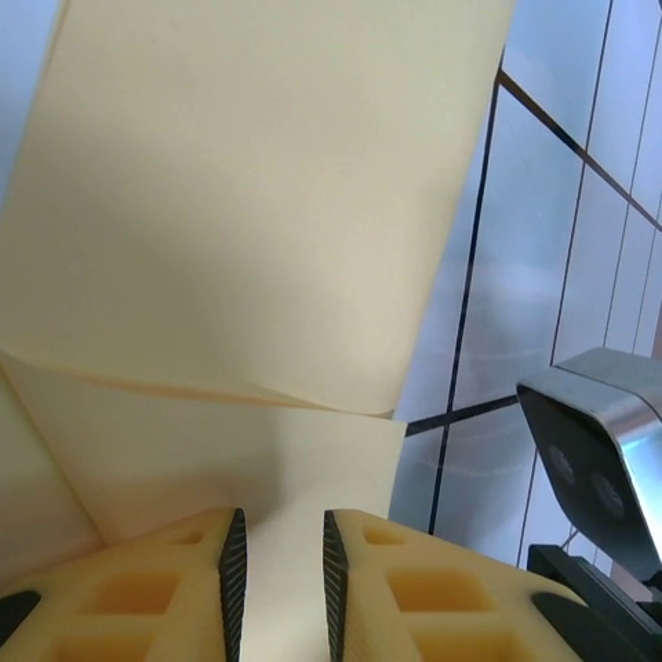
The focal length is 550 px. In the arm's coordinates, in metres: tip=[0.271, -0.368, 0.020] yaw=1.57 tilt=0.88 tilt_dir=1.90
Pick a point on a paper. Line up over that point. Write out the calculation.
Paper: at (231, 200)
Where the gripper would land: (241, 512)
Gap right in the image: about -0.001 m
Gap up in the image: about 0.055 m
Image right, in the arm's axes = (cos(yaw), sin(yaw)) = (cos(1.57), sin(1.57)) = (0.001, 1.000)
Image up, in the arm's axes = (-sin(yaw), cos(yaw)) = (-1.000, 0.001)
Move = gap right * image right + gap up * image up = -0.001 * (0.001, 1.000) + 0.055 * (-1.000, 0.001) = (-0.055, -0.001) m
Target = tip + move = (0.271, -0.368) + (-0.055, -0.001) = (0.216, -0.369) m
Distance to move = sqrt((-0.055)^2 + (-0.001)^2) = 0.055 m
Lined up before moving (within 0.02 m)? 0.055 >= 0.02, so no
